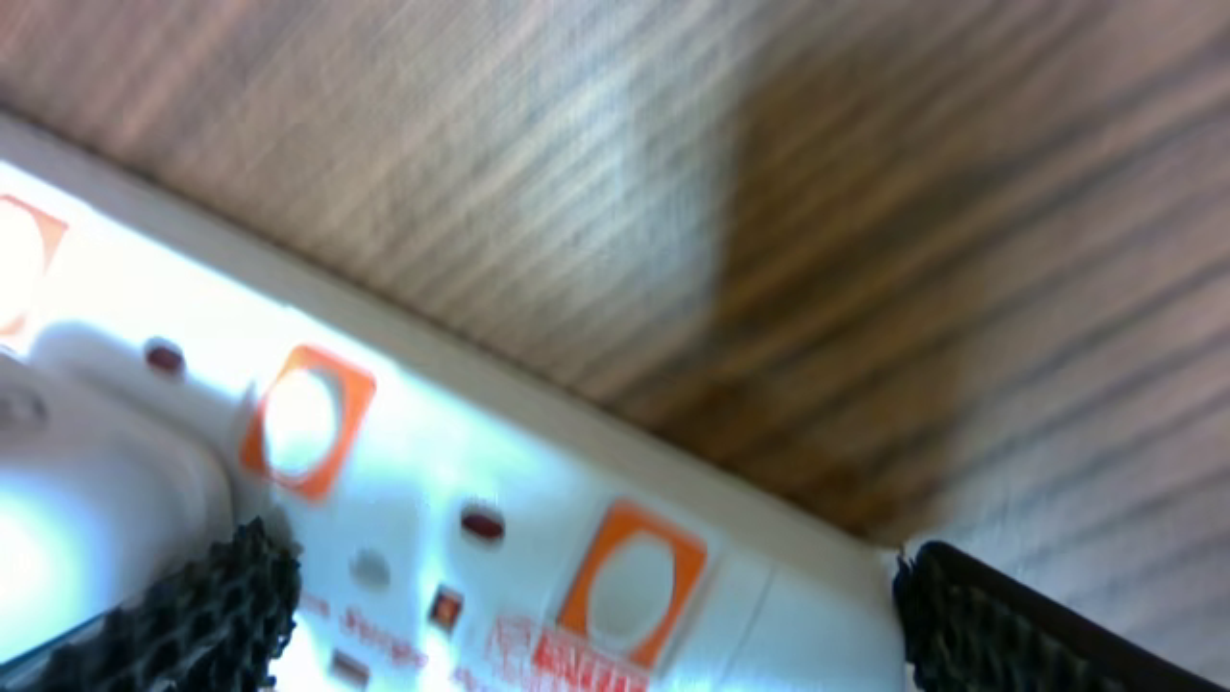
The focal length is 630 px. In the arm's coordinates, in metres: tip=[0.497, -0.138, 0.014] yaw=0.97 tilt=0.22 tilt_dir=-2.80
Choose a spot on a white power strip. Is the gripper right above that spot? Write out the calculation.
White power strip: at (541, 556)
Spot straight below the gripper: (607, 573)
Gap right in the image ≈ -0.009 m
Gap up in the image ≈ 0.006 m
Image right, in the arm's axes = (cos(yaw), sin(yaw)) = (cos(0.97), sin(0.97)) = (0.565, 0.825)
Image up, in the arm's axes = (-sin(yaw), cos(yaw)) = (-0.825, 0.565)
Move = gap right × image right + gap up × image up = -0.009 × (0.565, 0.825) + 0.006 × (-0.825, 0.565) = (-0.010, -0.004) m
Goal = tip + move = (0.497, -0.138) + (-0.010, -0.004) = (0.487, -0.142) m
Distance to move = √((-0.010)² + (-0.004)²) = 0.011 m
Lined up (within 0.02 m)? 0.011 < 0.02, so yes
